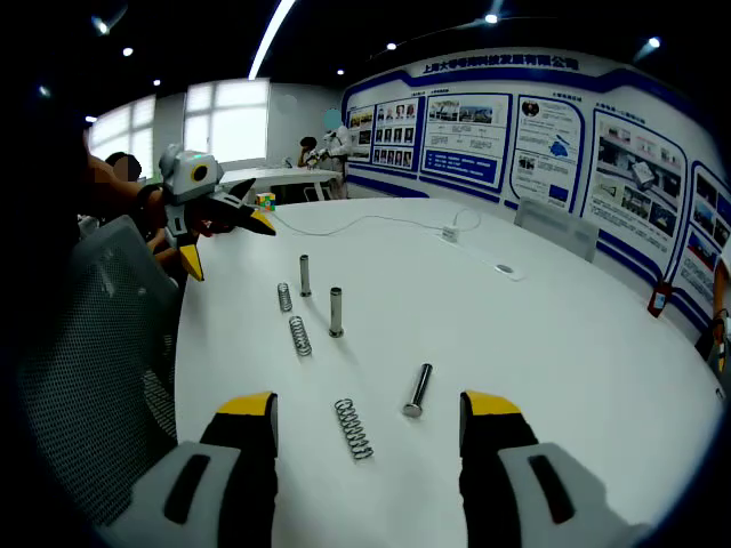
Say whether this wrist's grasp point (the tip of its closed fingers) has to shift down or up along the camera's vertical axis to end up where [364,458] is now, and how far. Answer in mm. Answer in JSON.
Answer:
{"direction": "down", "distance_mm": 70}

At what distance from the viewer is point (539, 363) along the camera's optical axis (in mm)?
234

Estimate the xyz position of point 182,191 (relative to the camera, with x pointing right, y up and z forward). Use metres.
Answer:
(-0.232, 0.112, 0.215)

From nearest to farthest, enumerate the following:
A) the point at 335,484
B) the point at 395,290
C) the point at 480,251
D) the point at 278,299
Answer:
1. the point at 335,484
2. the point at 278,299
3. the point at 395,290
4. the point at 480,251

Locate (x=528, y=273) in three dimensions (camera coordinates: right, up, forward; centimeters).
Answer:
(36.6, 2.0, 47.0)

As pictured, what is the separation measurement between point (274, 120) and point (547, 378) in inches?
195.42

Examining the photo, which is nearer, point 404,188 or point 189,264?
point 189,264

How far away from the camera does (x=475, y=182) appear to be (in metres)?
2.190

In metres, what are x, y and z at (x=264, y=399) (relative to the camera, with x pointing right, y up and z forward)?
(-0.046, -0.051, 0.088)

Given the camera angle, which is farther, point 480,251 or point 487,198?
point 487,198

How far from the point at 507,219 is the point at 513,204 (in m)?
0.164

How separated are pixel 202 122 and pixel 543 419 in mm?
5044

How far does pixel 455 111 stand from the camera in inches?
81.76

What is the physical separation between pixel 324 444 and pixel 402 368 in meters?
0.110

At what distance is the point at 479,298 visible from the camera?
0.358 m

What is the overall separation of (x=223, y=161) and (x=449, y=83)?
3878 millimetres

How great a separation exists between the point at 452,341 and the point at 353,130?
4596 mm

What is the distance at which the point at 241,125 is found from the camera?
3213 mm

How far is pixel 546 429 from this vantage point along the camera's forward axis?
0.153m

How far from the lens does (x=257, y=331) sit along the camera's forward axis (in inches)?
9.95

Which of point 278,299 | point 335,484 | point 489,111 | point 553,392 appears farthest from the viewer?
point 489,111

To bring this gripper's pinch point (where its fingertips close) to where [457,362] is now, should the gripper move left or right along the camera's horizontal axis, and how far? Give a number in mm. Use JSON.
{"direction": "right", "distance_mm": 90}

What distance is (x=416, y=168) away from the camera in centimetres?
286.8

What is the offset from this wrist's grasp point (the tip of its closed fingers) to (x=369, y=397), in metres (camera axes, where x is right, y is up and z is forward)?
(-0.004, -0.041, 0.070)

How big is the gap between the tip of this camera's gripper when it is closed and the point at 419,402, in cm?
7.8

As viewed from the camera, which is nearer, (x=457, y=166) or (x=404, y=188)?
(x=457, y=166)

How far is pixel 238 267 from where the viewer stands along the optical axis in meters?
0.380
